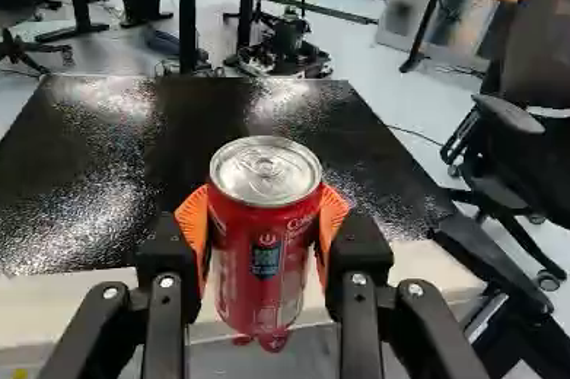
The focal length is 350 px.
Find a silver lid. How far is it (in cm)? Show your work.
Pixel: (260, 171)
Opposite edges: (210, 171), (321, 171)
Size in the image = 321 - 210 = 111 px
Physical size ≈ 5.3 cm
Distance = focal length · physical size / size in the image = 350 · 5.3 / 111 = 16.7 cm
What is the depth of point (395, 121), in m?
2.202
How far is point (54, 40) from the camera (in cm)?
257.7
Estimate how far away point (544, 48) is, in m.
1.154
